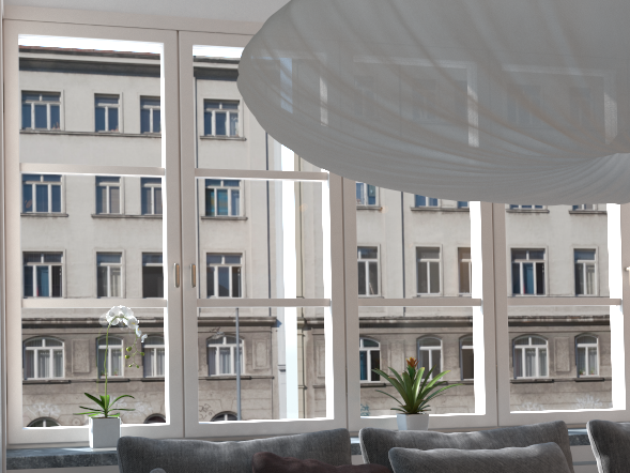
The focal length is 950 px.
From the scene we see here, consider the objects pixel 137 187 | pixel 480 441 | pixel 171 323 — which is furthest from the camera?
pixel 137 187

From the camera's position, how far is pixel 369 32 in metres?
1.29

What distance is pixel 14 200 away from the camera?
3.62 metres

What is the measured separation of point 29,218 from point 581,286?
110 feet

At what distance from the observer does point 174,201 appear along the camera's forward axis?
3811 mm

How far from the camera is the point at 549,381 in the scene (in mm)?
51191

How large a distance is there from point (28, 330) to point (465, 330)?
88.5 feet

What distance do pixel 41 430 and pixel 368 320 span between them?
5109 cm

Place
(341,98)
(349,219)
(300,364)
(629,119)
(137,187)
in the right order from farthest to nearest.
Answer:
1. (137,187)
2. (300,364)
3. (349,219)
4. (341,98)
5. (629,119)

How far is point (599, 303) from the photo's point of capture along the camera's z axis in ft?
14.2

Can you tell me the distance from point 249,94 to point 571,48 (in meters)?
0.62

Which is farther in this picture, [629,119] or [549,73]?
[629,119]

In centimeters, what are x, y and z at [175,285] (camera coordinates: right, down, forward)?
(-55, 19, 372)

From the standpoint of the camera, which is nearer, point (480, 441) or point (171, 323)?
point (480, 441)

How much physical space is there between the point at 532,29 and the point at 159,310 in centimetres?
5821

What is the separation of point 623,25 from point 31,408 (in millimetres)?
60154

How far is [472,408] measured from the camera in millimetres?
51980

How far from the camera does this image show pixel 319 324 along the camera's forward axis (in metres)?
54.9

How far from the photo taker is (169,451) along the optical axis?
10.1 ft

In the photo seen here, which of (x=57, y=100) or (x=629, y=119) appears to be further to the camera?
(x=57, y=100)

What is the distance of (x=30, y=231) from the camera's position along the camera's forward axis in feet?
194

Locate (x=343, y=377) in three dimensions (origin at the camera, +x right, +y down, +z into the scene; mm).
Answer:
(121, 587, 3928)

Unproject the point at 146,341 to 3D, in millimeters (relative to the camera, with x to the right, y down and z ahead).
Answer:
(-10525, 6539, 58099)
